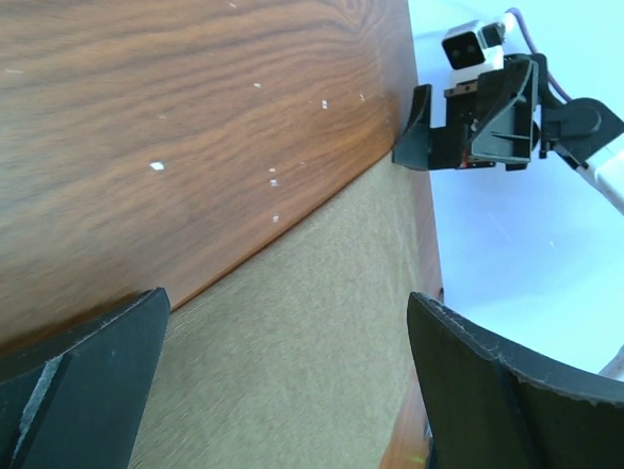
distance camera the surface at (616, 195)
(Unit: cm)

The camera is 45.9 centimeters from the surface at (616, 195).

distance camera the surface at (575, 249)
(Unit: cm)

The camera is 64.5 centimeters from the surface at (575, 249).

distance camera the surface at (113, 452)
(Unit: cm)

The camera is 10.7 centimeters from the surface at (113, 452).

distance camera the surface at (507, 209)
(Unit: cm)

The camera is 65.9 centimeters from the surface at (507, 209).

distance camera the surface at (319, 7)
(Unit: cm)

The camera is 29.4 centimeters from the surface at (319, 7).

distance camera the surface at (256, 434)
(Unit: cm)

The camera is 20.5 centimeters from the surface at (256, 434).

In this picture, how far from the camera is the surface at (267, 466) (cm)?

It's about 21.2 centimeters away.

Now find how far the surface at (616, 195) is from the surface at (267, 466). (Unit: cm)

Around 46.6 centimeters.

